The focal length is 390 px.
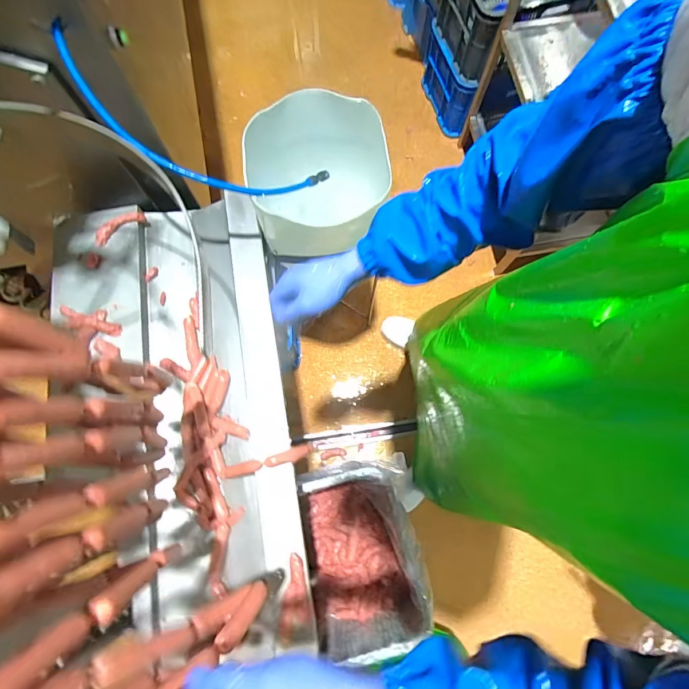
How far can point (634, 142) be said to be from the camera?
230 millimetres

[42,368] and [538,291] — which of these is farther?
[42,368]

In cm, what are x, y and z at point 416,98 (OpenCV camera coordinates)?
(31.6, -108.0, 170.6)

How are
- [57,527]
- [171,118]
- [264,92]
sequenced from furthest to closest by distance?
1. [264,92]
2. [171,118]
3. [57,527]

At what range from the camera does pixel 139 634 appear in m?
0.628

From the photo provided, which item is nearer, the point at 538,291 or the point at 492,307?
the point at 538,291

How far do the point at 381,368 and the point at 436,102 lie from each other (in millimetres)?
1148

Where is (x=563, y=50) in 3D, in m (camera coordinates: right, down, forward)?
(0.663, -0.887, 1.172)

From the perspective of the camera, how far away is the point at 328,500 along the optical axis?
1.019m

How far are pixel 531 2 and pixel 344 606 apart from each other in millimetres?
1858

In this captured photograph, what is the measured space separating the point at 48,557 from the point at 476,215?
49.4 cm

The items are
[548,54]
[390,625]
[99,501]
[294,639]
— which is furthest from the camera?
[548,54]

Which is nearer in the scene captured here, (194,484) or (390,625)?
(194,484)

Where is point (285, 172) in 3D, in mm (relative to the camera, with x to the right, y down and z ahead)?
(-130, -382, 863)

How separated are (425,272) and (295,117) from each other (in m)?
0.542

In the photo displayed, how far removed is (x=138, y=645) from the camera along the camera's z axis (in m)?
0.616

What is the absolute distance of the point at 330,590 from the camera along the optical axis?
37.42 inches

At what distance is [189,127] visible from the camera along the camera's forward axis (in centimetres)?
140.0

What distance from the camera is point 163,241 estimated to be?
0.908 meters

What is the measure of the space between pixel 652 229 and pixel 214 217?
885mm

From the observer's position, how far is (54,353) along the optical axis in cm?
35.8

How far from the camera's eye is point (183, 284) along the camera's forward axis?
895 millimetres

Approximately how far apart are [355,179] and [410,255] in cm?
56.0
